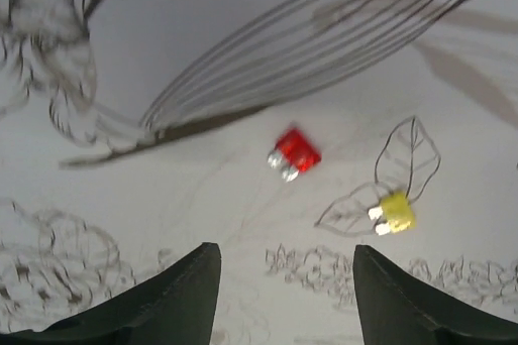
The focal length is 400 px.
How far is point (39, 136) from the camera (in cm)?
16.8
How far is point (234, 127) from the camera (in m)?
0.169
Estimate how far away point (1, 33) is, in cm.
15.0
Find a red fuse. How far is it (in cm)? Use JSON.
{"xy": [293, 156], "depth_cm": 17.4}
